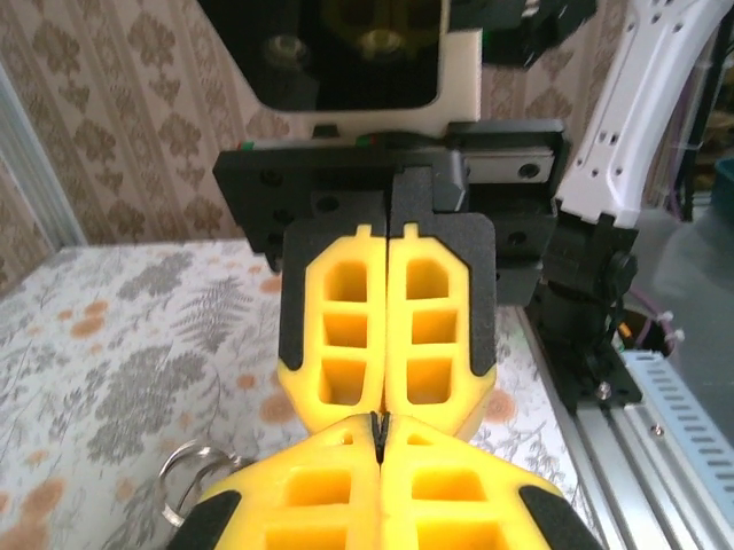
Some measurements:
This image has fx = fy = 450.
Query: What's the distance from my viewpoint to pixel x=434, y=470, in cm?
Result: approximately 7.0 centimeters
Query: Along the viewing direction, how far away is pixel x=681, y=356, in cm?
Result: approximately 44.5 centimeters
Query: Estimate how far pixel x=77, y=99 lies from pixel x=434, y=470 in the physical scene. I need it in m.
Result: approximately 0.806 meters
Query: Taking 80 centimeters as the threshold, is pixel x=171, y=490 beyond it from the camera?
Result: no
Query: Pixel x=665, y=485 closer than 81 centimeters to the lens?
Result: yes
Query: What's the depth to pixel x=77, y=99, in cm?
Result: approximately 66.7 centimeters
